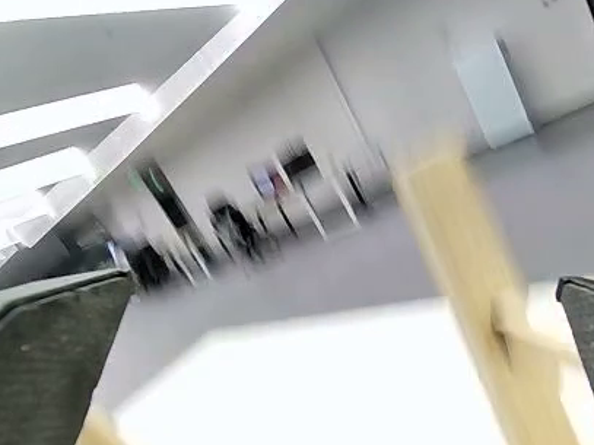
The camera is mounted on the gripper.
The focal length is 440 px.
Question: How far is point (47, 296) from where the picture was taken?
Answer: 7.5 centimetres.

Question: Tell me how far into the scene point (593, 364) sits, measured from the camera.
Answer: 7.7 centimetres.

Question: How far is point (9, 361) from me, looking through this camera?
Answer: 6.6 centimetres.

Question: Range to point (99, 350)?
Answer: 8.8 centimetres.

Question: What's the range from the camera to point (113, 320)?
Answer: 9.2 centimetres.

